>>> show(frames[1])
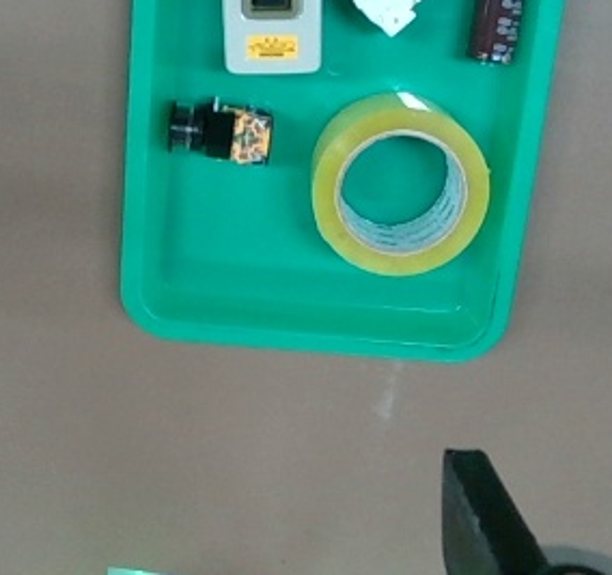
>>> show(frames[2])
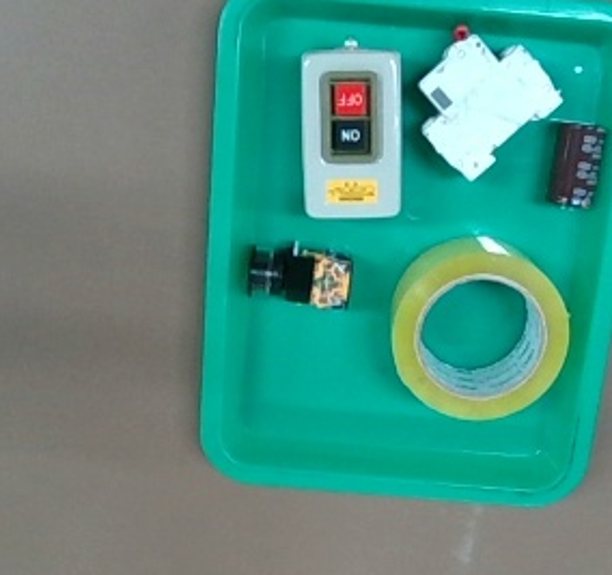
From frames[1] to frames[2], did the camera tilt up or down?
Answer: Up
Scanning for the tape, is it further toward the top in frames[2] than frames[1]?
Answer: No
